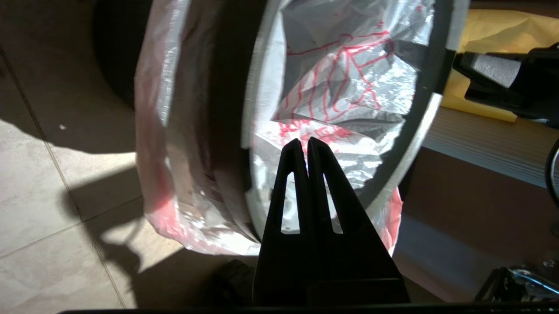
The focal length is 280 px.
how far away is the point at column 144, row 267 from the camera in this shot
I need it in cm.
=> 47.3
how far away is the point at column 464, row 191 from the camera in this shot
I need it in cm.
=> 107.1
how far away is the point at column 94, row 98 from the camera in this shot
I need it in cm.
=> 33.2
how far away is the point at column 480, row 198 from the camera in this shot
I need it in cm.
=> 101.6
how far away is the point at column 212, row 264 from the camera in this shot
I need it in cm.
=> 59.1
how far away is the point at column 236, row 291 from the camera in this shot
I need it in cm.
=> 52.5
